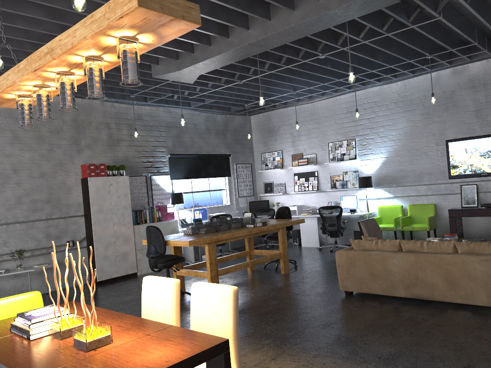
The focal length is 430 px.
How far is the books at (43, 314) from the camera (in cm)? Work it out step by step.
Edges: (22, 318), (63, 308)
Physical size ≈ 27.5 cm
Apparent size = √((63 − 22)² + (318 − 308)²) = 42 px
Distance from the camera = focal length × physical size / apparent size = 430 × 27.5 / 42 = 281.5 cm
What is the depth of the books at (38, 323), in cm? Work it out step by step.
Edges: (14, 319), (70, 317)
Physical size ≈ 36.4 cm
Apparent size = √((70 − 14)² + (319 − 317)²) = 56 px
Distance from the camera = focal length × physical size / apparent size = 430 × 36.4 / 56 = 279.5 cm
